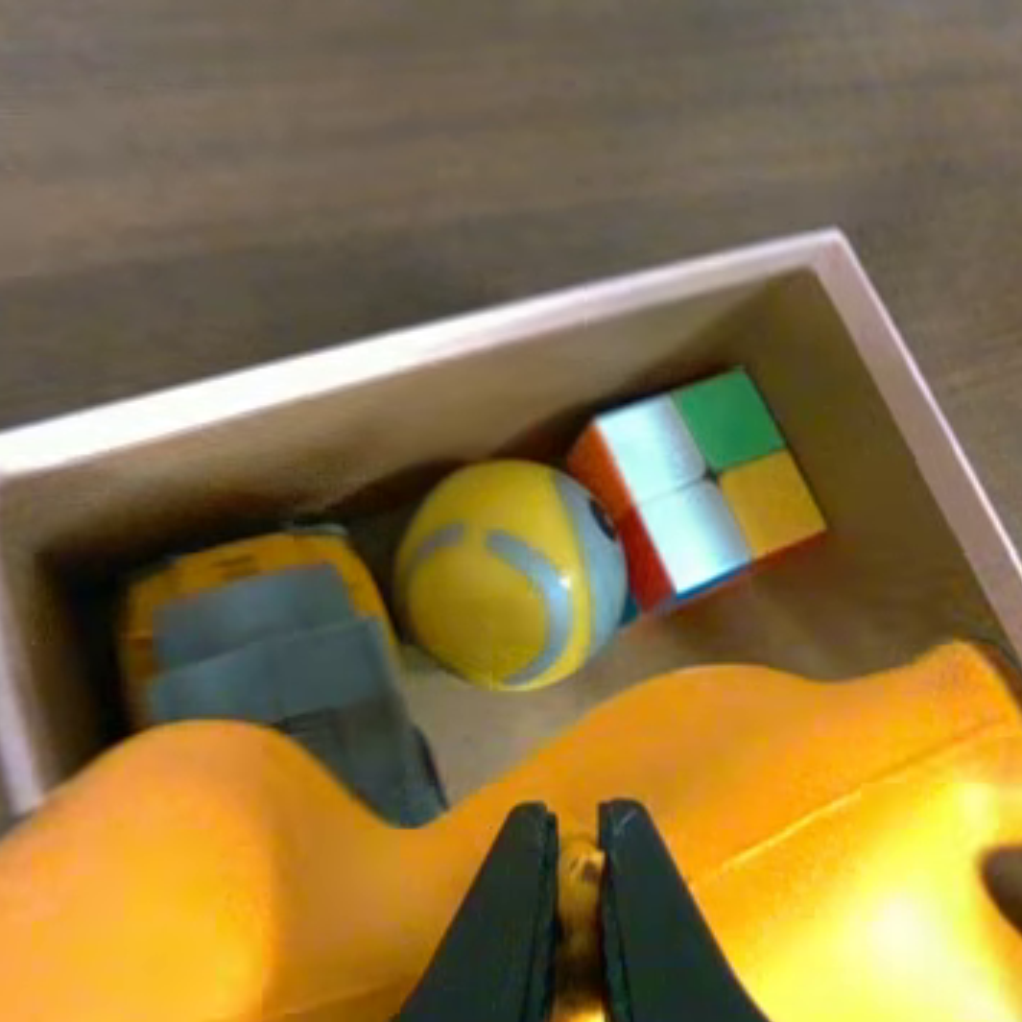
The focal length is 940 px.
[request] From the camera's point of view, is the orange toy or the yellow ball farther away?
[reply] The yellow ball.
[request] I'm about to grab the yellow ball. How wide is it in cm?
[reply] Maybe 5.4cm.
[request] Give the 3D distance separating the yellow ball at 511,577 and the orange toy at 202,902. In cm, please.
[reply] roughly 11.7cm
